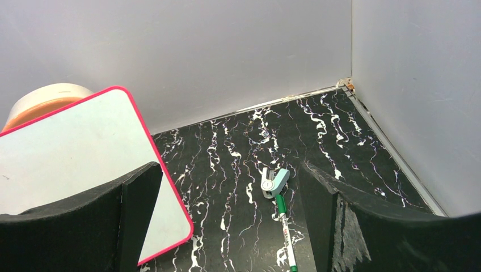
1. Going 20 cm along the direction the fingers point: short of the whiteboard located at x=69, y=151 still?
no
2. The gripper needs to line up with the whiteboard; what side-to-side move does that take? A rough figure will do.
27 cm left
